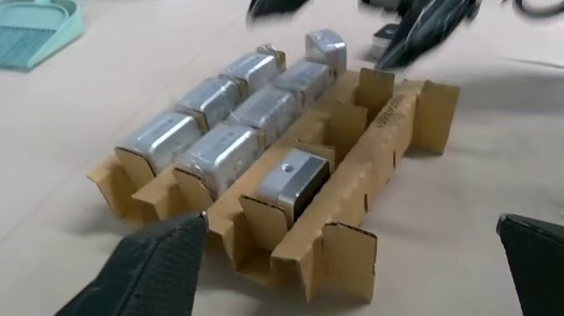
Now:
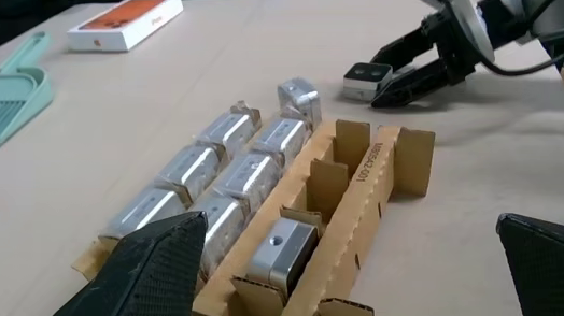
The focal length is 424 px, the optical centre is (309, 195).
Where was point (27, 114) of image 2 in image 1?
[57, 43]
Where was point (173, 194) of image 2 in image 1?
[191, 118]
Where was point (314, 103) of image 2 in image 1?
[341, 53]
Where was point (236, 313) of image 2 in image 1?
[241, 236]
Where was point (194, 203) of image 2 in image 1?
[210, 130]
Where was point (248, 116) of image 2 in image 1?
[273, 57]
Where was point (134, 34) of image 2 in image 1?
out of view
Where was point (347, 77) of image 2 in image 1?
[376, 36]
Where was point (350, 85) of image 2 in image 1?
[378, 44]
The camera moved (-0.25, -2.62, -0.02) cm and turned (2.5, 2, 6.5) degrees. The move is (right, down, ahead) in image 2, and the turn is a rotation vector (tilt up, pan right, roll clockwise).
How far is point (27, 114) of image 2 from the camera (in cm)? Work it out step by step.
In image 1: (57, 43)
Lens distortion: too large to triangulate
Depth by eye ≈ 47.9 cm
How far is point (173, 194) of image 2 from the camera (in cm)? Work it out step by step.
In image 1: (191, 118)
Lens distortion: small
Corrected for the turn = (191, 118) rotated by (-2.5, -2, -6.5) degrees = (169, 151)
Parallax in y = 151 - 194 = -43 px
Pixels from centre = 151 - 195 = -44 px
Depth = (focal length · move down - pixels from centre · move ahead) / parallax = (424 · (-2.62) - (-44) · (-0.02)) / (-43) = (-1110.88 - 0.88) / (-43) = -1111.76 / (-43) = 25.9 cm
